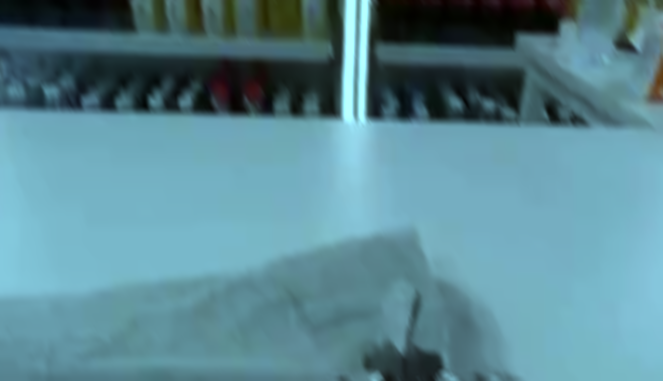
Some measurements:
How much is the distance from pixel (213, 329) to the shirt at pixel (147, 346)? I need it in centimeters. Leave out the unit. 3.1
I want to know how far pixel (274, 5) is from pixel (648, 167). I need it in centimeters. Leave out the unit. 95.5
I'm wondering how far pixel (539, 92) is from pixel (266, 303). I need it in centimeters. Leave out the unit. 99.9
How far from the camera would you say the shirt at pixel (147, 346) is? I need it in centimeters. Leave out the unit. 27.0
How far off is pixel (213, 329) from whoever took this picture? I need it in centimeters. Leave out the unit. 27.7
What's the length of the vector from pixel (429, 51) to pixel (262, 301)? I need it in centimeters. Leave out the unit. 107.9
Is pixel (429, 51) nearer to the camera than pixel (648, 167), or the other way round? pixel (648, 167)
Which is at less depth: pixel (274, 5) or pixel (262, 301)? pixel (262, 301)
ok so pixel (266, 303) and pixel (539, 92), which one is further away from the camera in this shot pixel (539, 92)
